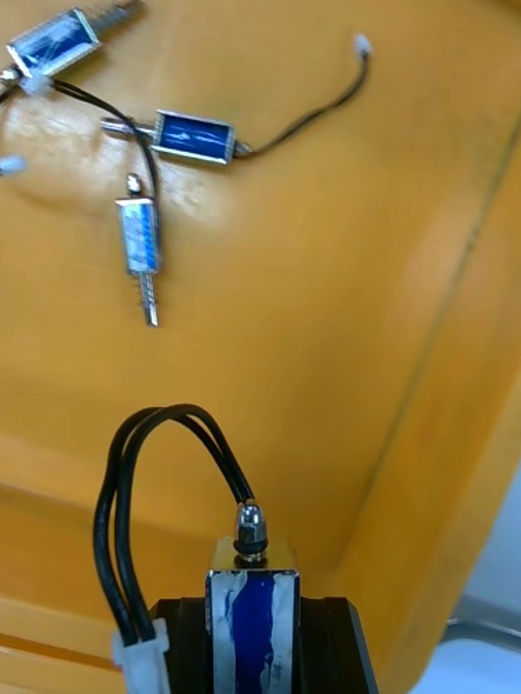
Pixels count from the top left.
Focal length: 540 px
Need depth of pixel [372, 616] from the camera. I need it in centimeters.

~22.5cm.

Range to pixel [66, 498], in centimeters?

~24.8cm.

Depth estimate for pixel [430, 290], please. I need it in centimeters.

~24.7cm.

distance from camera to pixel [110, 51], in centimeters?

~21.6cm.

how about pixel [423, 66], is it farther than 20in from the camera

No.

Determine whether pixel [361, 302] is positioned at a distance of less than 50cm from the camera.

Yes.

